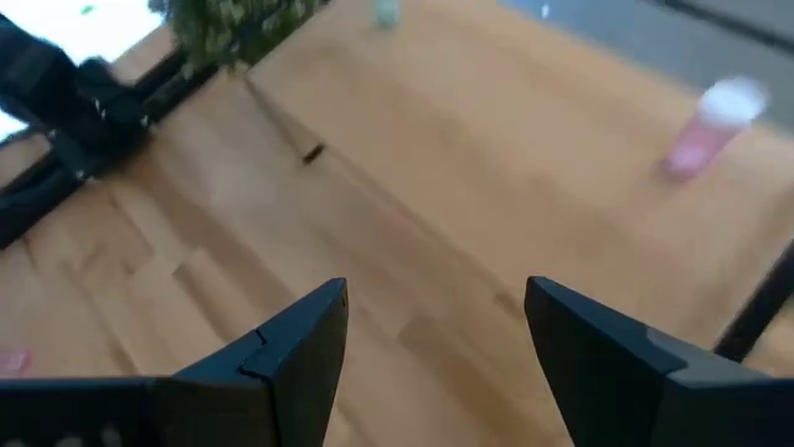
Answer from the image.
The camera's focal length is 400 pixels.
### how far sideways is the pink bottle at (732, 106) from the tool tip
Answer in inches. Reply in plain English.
Relative to the jaws, the side-to-side position of the pink bottle at (732, 106) is 6.1 inches right.

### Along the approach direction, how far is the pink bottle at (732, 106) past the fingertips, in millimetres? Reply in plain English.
Moving straight along its axis, the tool tip reaches the level of the pink bottle at (732, 106) after 116 millimetres.

